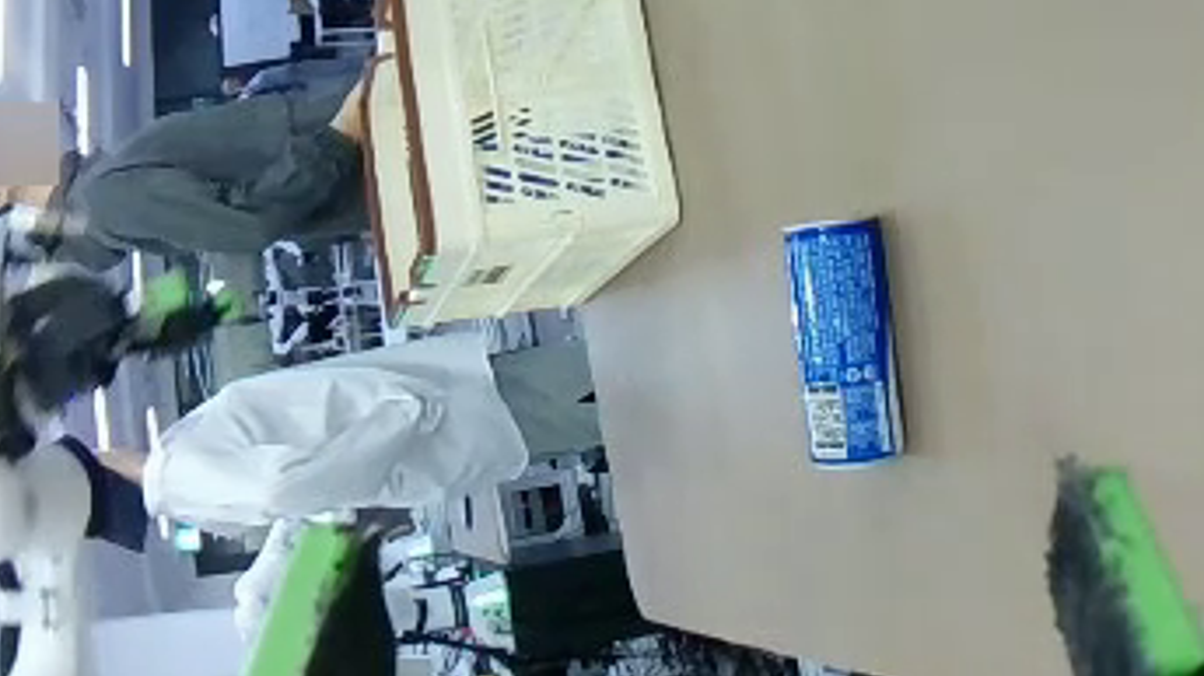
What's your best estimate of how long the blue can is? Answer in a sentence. The physical length of the blue can comes to roughly 13.1 cm.
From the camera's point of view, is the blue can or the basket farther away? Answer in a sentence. When the basket and the blue can are compared by camera distance, the farther is the basket.
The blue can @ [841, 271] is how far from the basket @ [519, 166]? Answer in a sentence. The segment joining the basket @ [519, 166] and the blue can @ [841, 271] has a length of 37.1 cm.
